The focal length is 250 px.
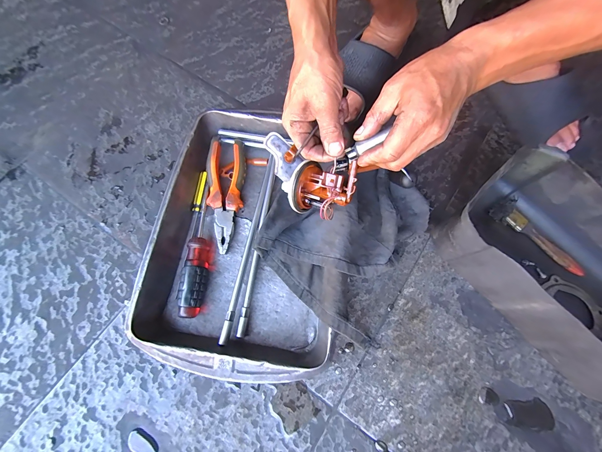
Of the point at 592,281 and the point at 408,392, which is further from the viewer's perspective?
the point at 592,281

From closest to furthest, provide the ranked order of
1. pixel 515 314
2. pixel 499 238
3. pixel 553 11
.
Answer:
pixel 553 11 → pixel 515 314 → pixel 499 238

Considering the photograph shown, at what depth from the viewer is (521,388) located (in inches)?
12.72

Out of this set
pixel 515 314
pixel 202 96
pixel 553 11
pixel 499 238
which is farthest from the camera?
pixel 202 96

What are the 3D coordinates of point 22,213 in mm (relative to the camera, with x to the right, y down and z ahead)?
(-413, -18, 377)

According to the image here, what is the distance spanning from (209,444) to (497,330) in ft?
1.294

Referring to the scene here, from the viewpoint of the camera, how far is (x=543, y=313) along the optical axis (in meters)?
0.274

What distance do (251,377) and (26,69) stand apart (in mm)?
654

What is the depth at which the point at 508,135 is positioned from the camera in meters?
0.441

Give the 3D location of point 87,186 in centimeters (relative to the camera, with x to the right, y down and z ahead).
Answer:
(-32.9, -6.0, 39.2)

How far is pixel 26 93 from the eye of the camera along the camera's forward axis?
1.448 feet

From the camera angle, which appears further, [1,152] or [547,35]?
[1,152]

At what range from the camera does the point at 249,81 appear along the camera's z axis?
0.469 m

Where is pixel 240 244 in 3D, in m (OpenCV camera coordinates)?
(-0.088, 0.027, 0.372)

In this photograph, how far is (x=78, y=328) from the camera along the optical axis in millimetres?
332

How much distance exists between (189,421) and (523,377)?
42.3 cm

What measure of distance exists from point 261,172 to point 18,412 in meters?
0.425

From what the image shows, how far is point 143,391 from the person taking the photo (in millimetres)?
313

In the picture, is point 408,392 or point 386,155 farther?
point 408,392

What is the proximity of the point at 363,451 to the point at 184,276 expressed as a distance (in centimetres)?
30.3

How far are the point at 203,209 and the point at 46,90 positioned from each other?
0.378 metres

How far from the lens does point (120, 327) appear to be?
0.336m

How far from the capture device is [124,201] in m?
0.388
